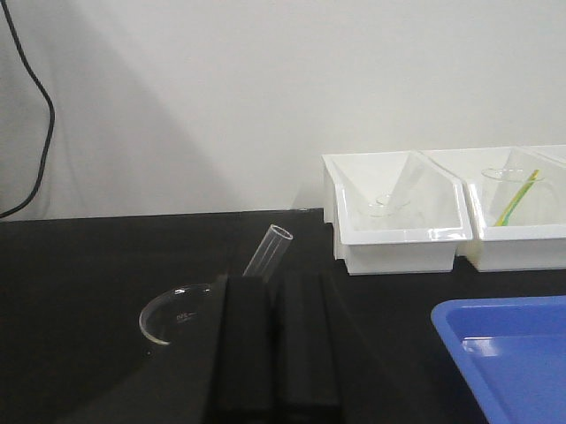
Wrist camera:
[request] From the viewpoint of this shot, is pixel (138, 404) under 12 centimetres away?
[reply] Yep
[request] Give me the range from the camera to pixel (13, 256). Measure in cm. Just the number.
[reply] 67.2
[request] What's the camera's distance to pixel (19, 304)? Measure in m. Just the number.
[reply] 0.539
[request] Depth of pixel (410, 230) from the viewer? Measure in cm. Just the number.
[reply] 52.3
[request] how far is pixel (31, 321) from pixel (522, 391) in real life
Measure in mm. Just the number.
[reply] 493
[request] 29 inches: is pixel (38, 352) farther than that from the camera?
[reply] Nope
